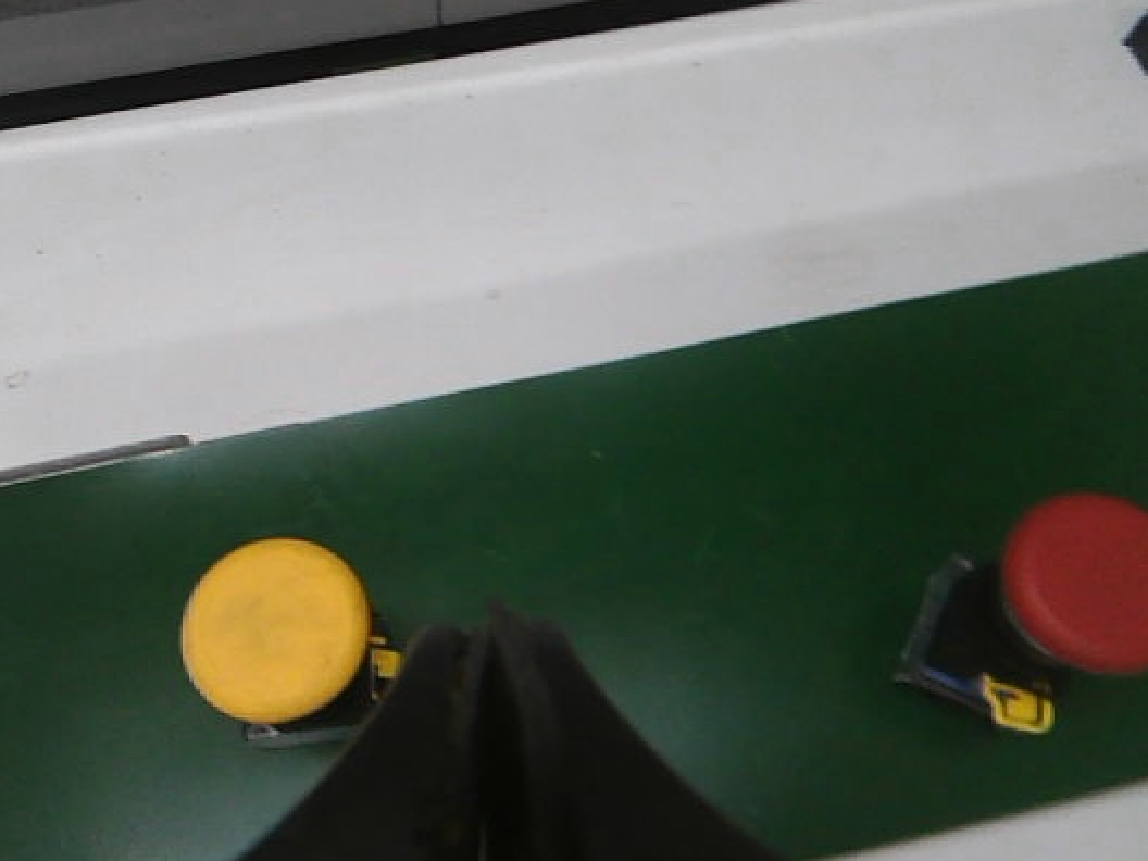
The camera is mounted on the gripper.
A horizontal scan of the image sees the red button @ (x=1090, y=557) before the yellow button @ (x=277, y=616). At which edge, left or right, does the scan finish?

left

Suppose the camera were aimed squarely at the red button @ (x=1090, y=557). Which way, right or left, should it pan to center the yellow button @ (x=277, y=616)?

left

